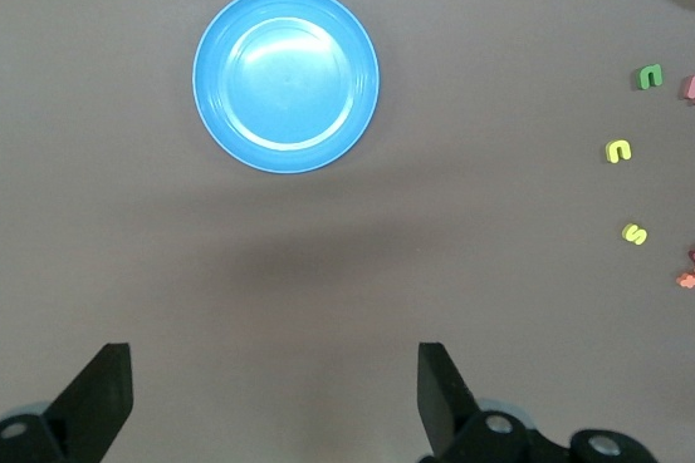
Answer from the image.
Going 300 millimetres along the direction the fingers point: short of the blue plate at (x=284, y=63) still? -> Yes
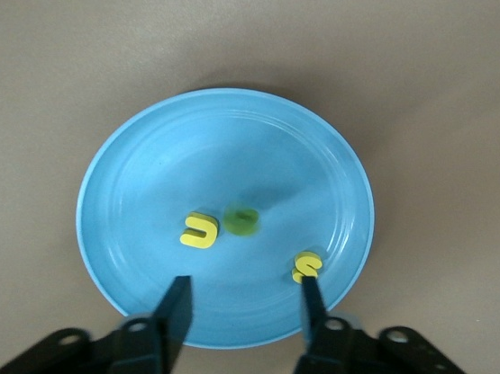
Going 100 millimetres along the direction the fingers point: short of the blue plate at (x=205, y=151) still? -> No
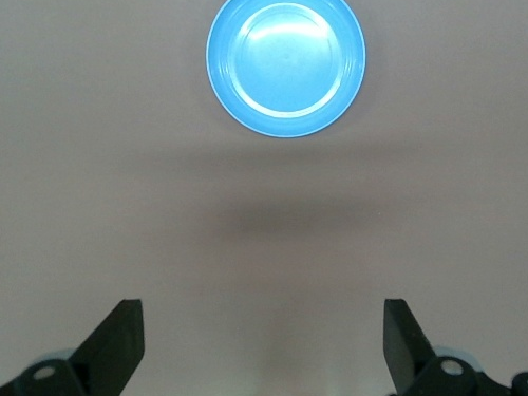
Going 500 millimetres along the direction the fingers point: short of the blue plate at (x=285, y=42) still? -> No
